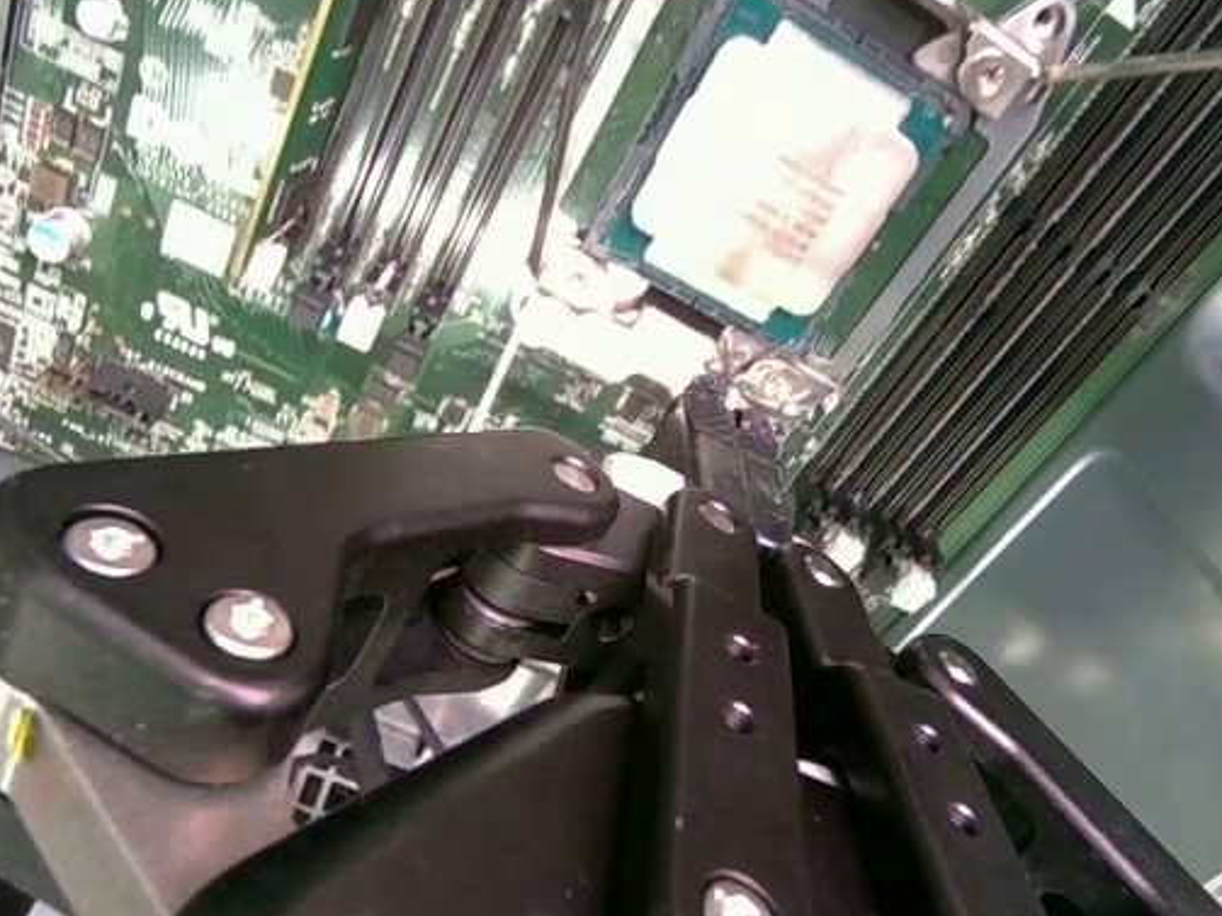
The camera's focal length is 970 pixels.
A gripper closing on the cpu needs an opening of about 44 mm.
